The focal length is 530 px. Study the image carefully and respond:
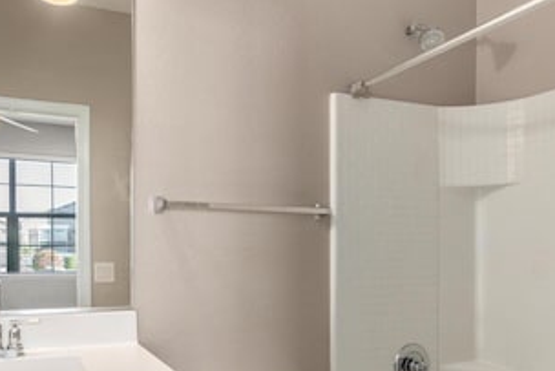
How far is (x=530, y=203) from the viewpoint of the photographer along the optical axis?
2.11 metres

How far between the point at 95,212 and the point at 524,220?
5.24ft

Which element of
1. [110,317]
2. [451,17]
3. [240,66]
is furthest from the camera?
[451,17]

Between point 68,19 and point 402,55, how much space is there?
4.20 ft

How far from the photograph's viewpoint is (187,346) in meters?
1.70

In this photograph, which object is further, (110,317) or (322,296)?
(322,296)

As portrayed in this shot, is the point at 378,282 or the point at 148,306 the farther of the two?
the point at 378,282

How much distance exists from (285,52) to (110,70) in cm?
63

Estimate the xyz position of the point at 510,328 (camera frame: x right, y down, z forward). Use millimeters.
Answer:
(918, 573, 2127)

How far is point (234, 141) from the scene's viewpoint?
186cm

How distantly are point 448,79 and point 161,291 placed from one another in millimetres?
1510

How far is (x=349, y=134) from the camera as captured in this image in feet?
6.71

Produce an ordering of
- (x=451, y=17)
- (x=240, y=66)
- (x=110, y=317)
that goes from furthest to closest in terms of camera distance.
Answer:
1. (x=451, y=17)
2. (x=240, y=66)
3. (x=110, y=317)

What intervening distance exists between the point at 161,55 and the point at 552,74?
1.47 m

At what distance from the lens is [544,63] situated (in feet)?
7.24

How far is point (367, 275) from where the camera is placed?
6.62 ft

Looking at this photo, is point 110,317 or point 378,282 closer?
point 110,317

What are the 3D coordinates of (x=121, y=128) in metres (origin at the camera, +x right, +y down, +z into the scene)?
(-0.50, -0.17, 1.69)

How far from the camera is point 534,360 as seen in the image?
202cm

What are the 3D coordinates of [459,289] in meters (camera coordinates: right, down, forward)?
(0.74, 0.44, 2.21)

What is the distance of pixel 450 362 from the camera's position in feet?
7.05

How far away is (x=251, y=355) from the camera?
179 cm

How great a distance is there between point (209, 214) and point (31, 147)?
589 mm
